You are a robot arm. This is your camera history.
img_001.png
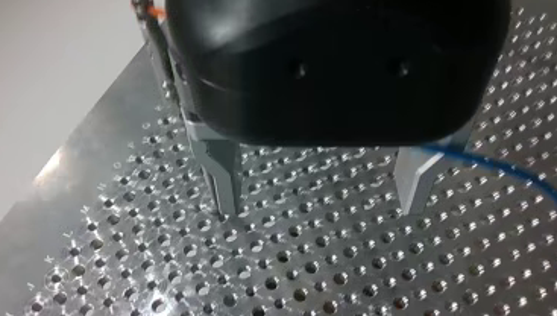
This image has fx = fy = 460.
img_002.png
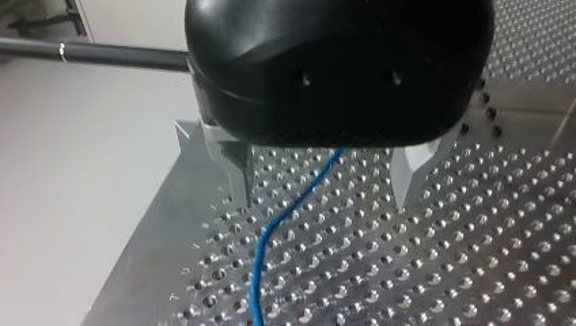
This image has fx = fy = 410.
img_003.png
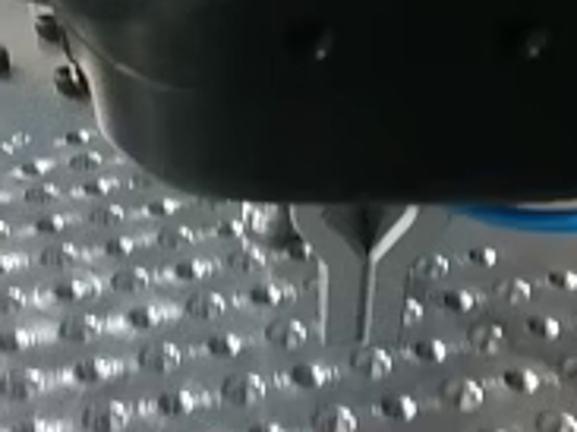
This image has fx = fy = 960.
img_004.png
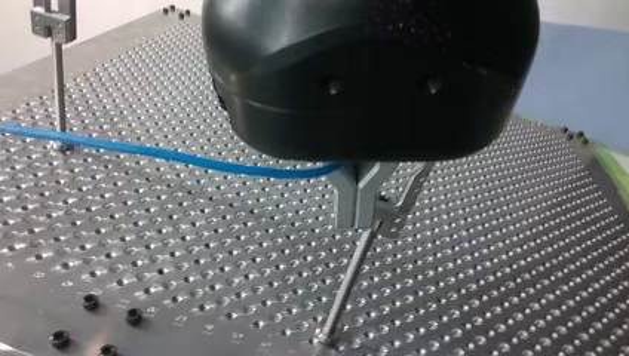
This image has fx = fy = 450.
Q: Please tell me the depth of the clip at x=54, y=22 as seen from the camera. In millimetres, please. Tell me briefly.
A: Estimated at 352 mm.
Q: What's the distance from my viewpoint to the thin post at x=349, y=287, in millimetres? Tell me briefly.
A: 297 mm from the camera.
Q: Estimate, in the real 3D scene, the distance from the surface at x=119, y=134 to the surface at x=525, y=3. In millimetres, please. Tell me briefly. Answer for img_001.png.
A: The distance is about 392 mm.
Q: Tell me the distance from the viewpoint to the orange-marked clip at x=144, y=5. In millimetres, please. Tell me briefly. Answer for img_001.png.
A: 196 mm or so.
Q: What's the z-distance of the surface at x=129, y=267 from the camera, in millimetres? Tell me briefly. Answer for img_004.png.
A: 330 mm, roughly.
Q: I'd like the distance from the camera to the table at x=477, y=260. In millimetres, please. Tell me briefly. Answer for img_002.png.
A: Looks like 286 mm.
